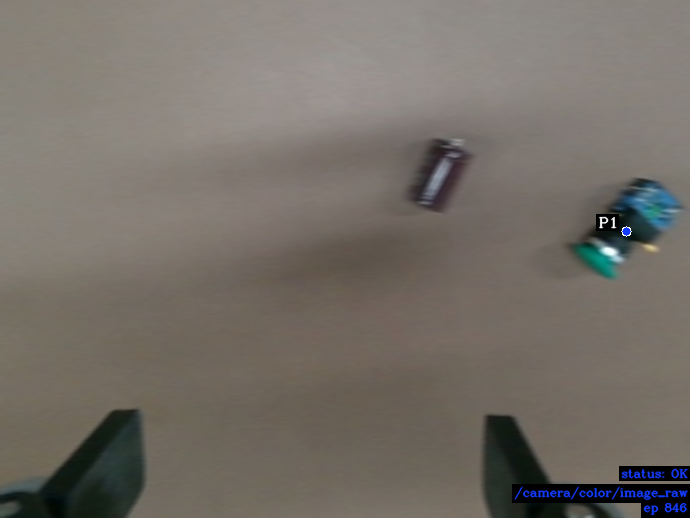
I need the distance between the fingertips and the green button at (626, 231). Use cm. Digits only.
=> 35.7
